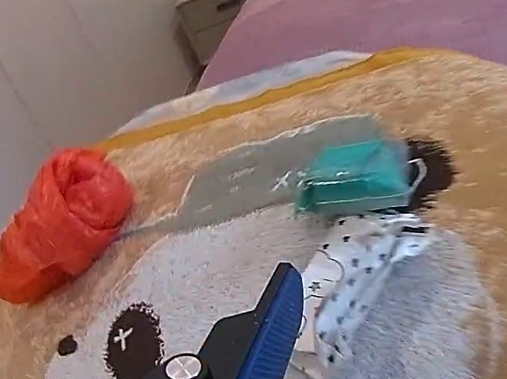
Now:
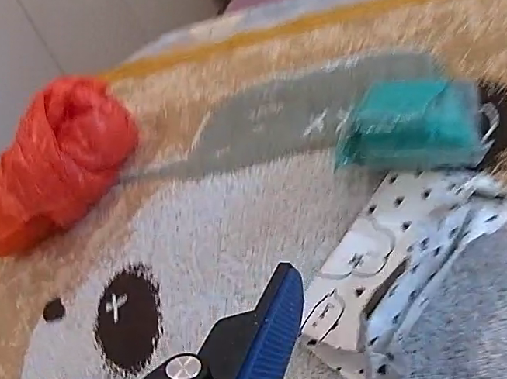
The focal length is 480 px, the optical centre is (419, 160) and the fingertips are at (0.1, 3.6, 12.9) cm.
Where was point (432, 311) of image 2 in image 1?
[373, 320]
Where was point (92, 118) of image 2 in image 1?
[95, 183]
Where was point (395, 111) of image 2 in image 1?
[341, 167]
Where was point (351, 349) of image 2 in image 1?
[312, 352]
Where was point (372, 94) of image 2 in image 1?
[324, 155]
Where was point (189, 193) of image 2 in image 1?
[180, 243]
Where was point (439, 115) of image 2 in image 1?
[374, 168]
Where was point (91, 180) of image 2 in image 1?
[96, 236]
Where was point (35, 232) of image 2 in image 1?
[48, 281]
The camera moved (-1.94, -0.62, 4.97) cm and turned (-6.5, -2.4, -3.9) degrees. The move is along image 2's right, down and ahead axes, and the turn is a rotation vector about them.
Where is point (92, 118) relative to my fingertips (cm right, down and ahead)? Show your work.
Same point in image 1: (95, 183)
Lens distortion: too large to triangulate
Depth: about 21.8 cm
Right of the camera: about -17.9 cm
Down from the camera: about -2.3 cm
From the fingertips = (right, down, depth) - fingertips = (-17.9, -2.3, 21.8) - (0.1, 3.6, 12.9) = (-18.0, -5.9, 8.9) cm
If I closed now, would that point be between the fingertips? no
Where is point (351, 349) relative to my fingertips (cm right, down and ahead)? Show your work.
Same point in image 1: (312, 352)
Lens distortion: noticeable, but triangulation still works here
Corrected for the turn = (312, 352) rotated by (6.5, 2.4, 3.9) degrees = (326, 283)
Disparity in y = 283 - 349 = -66 px
Pixels from centre = 283 - 160 = 123 px
Depth = (focal length * move down - pixels from centre * move ahead) / disparity = (480 * (-0.62) - 123 * 4.97) / (-66) = (-297.6 - 611.31) / (-66) = -908.91 / (-66) = 13.8 cm
Right of the camera: about -2.1 cm
Down from the camera: about 5.8 cm
From the fingertips = (right, down, depth) - fingertips = (-2.1, 5.8, 13.8) - (0.1, 3.6, 12.9) = (-2.2, 2.2, 0.9) cm
If I closed now, would that point be between the fingertips? no
